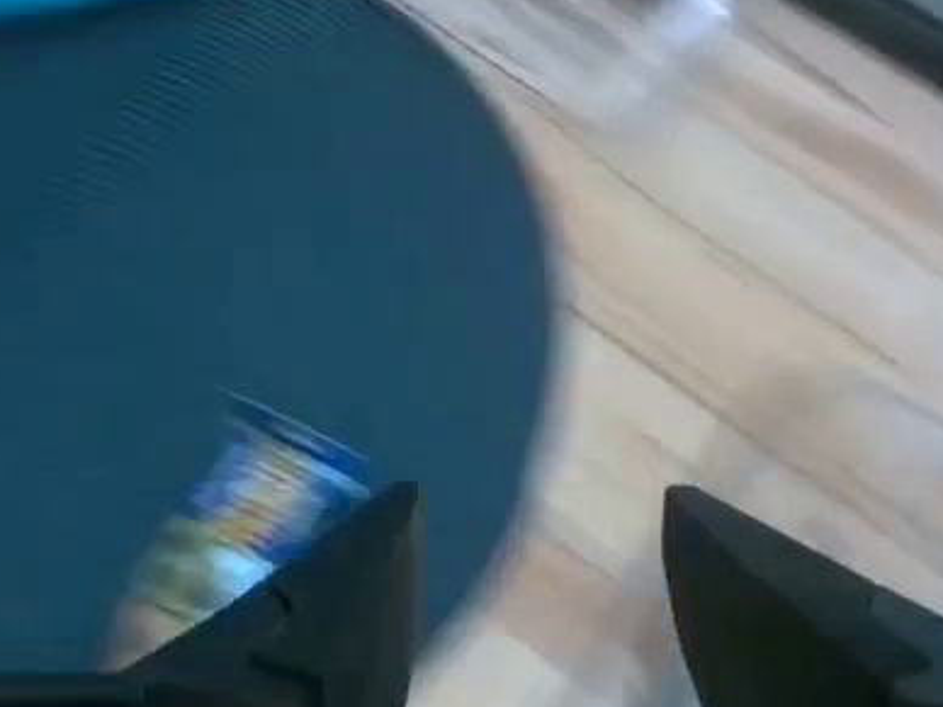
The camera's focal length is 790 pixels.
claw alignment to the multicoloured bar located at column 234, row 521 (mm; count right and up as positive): (-82, -69)
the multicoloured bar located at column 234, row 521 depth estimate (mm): 239
